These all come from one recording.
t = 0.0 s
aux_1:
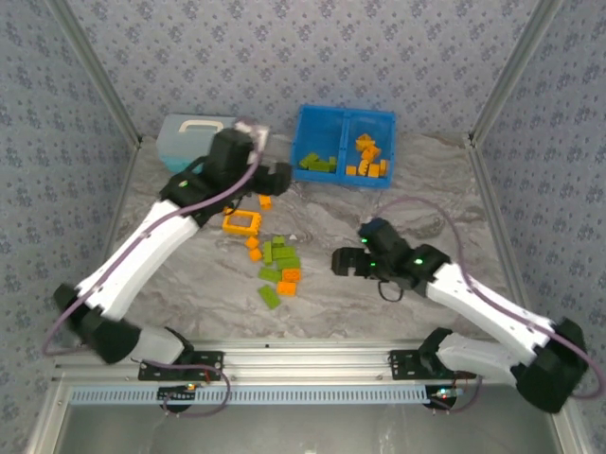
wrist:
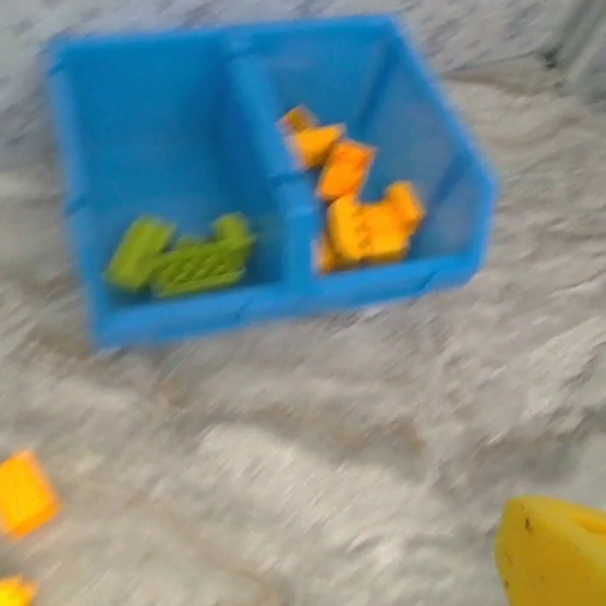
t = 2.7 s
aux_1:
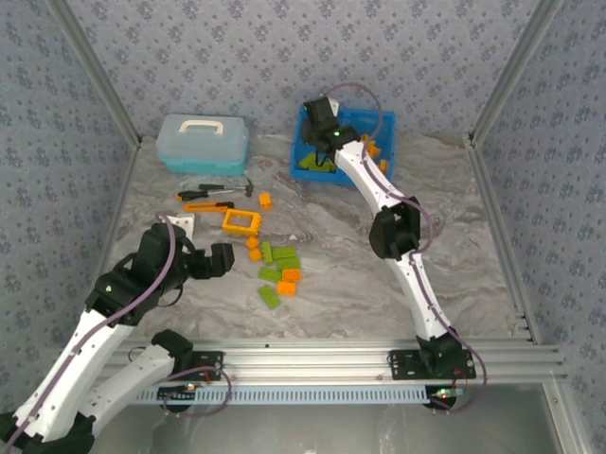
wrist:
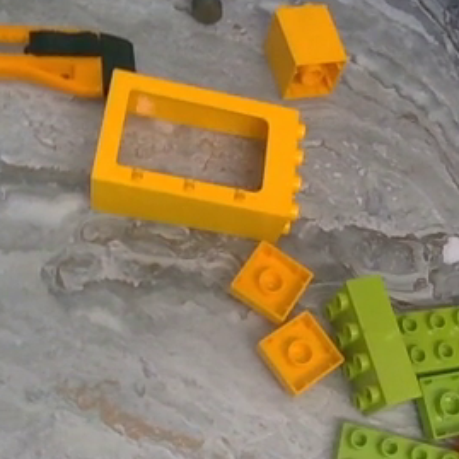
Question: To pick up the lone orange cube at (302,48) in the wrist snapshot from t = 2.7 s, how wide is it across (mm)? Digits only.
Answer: 45

